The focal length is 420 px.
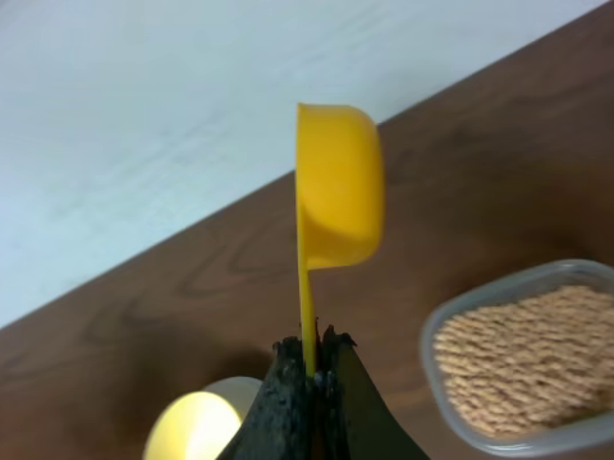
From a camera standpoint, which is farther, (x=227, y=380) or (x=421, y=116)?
(x=421, y=116)

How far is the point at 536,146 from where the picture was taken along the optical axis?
0.454 metres

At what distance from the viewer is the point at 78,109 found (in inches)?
17.74

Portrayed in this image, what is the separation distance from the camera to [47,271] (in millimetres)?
660

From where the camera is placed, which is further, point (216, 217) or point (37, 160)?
point (216, 217)

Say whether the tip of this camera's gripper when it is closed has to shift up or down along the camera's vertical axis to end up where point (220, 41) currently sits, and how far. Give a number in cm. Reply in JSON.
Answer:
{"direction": "up", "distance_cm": 23.0}

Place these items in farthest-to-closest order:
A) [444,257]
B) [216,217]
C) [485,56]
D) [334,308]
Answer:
1. [216,217]
2. [485,56]
3. [334,308]
4. [444,257]

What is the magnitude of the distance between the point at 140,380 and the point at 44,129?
1.109 feet

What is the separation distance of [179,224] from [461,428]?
48.0cm

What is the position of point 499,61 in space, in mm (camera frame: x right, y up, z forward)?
(246, 215, 528)

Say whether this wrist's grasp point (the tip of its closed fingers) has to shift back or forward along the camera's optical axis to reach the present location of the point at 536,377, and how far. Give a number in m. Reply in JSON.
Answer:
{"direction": "forward", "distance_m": 0.214}

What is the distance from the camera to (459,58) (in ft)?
1.677

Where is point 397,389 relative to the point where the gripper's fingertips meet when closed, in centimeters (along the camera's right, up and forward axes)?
(8.8, -12.0, 30.8)

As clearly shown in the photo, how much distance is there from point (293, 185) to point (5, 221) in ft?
1.297

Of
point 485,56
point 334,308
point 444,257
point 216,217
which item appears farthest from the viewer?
point 216,217

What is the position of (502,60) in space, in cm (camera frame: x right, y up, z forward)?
(24.9, 21.6, 52.7)

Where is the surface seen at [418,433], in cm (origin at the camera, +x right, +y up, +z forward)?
(10.2, -18.6, 37.8)

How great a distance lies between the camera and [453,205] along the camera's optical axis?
0.465 metres

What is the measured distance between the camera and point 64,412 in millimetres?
596

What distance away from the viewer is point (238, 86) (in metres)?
0.472

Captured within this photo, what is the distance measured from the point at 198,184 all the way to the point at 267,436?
54.5 centimetres

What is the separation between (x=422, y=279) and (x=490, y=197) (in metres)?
0.116

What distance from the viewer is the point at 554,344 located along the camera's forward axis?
1.057ft

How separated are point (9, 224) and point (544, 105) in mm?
700

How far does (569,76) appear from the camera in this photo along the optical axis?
0.478m

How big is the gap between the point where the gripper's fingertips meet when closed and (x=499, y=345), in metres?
0.284
